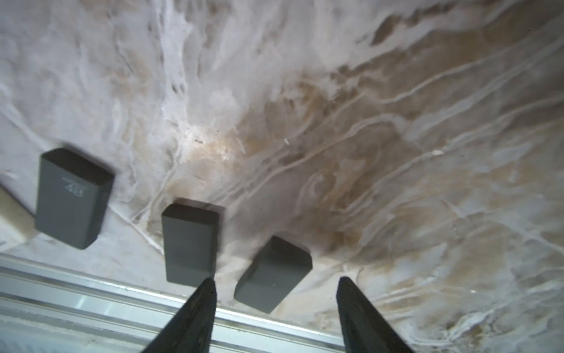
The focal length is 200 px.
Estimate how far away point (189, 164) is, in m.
0.09
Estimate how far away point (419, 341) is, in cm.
13.7
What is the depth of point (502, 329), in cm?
12.6
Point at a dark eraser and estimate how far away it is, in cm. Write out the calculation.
Location: (271, 275)
Edges: (253, 261), (291, 291)
Size in pixels = sqrt((291 - 253)**2 + (291 - 261)**2) = 48 px
Physical size ~ 2.6 cm
Distance from the camera = focal length * physical size / size in pixels = 200 * 2.6 / 48 = 10.8 cm
